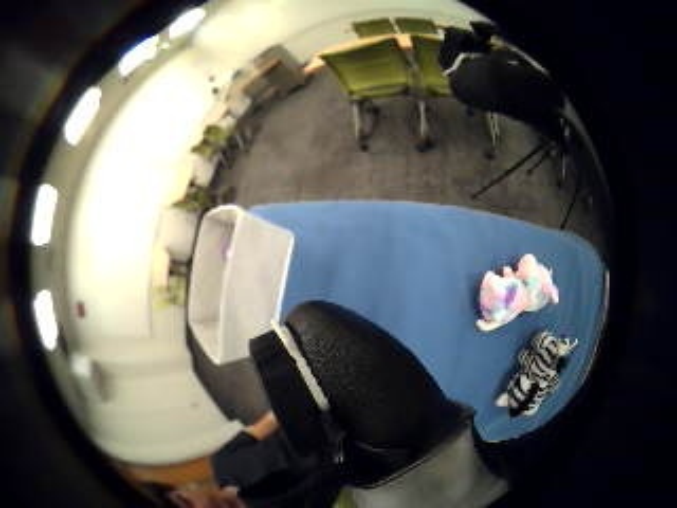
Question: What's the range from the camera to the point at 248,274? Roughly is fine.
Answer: ~0.34 meters.

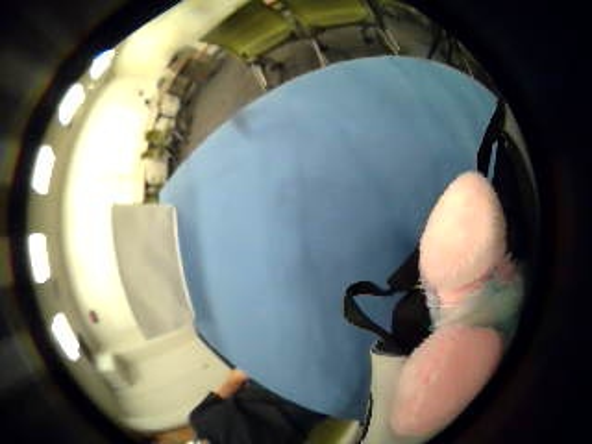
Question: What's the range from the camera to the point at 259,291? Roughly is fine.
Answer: ~0.15 meters.

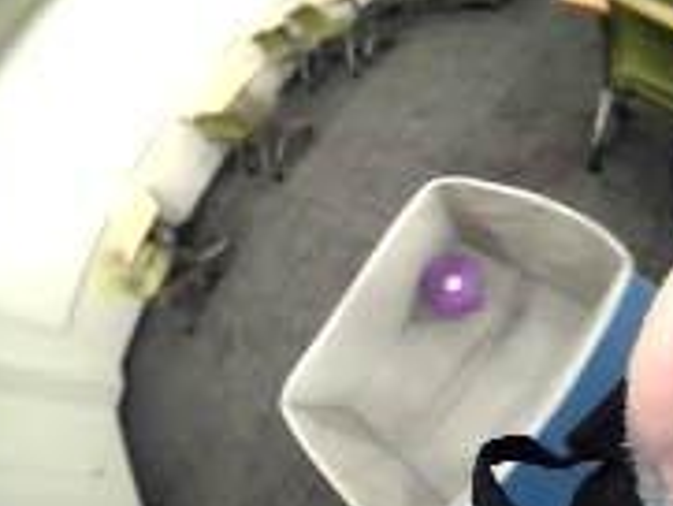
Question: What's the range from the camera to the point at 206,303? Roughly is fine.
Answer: ~1.94 meters.

